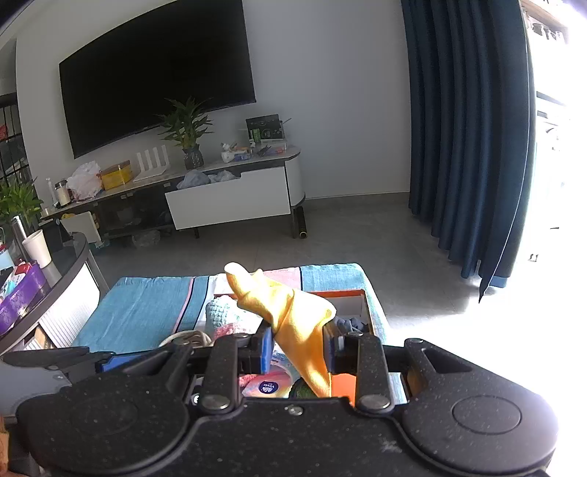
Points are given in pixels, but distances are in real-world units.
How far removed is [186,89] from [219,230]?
2.860ft

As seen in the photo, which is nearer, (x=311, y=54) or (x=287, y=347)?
(x=287, y=347)

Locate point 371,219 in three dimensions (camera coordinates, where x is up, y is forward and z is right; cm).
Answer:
(21.8, 149.6, 44.2)

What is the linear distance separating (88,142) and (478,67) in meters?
2.175

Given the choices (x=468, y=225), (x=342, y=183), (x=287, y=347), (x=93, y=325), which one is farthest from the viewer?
(x=342, y=183)

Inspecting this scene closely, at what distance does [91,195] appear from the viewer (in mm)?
1326

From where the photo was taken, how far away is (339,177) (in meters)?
1.600

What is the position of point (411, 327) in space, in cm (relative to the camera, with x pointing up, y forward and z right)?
(-22.8, 82.8, 38.9)

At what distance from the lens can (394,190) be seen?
1634mm

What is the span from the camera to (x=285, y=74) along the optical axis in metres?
1.272

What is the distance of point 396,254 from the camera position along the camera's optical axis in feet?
3.895

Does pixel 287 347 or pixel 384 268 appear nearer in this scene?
pixel 287 347

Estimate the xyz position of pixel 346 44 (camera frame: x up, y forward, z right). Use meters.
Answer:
(1.194, 1.158, 0.294)

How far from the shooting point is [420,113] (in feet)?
3.835

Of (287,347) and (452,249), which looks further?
(452,249)

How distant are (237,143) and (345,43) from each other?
870 mm

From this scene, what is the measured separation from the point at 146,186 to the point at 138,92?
0.625 metres

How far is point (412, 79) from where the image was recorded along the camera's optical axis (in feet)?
3.707

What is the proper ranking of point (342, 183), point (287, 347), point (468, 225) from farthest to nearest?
point (342, 183), point (468, 225), point (287, 347)

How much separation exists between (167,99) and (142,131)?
27.4 centimetres

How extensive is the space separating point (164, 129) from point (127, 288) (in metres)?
1.268

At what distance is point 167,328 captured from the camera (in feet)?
1.379

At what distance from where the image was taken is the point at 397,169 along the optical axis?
1.559 metres
